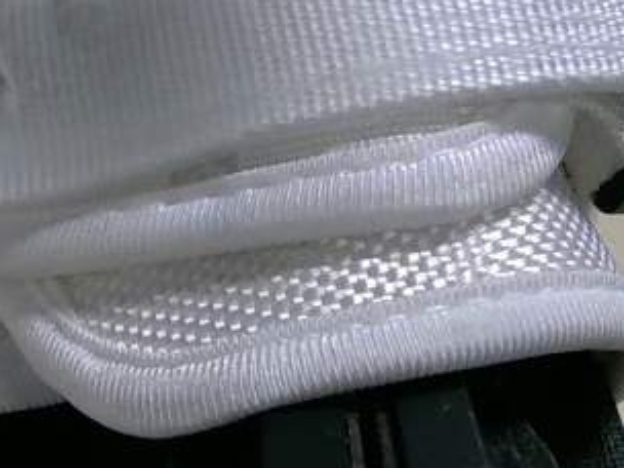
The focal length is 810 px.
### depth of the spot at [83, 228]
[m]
0.066 m or so.

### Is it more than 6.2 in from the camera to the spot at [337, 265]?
Nope

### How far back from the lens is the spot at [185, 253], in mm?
About 66 mm from the camera.

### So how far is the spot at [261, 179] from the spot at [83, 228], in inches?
Roughly 0.6 in.

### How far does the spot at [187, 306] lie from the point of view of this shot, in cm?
Roughly 6.8 cm.

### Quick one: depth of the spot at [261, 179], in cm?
Maybe 6.4 cm.

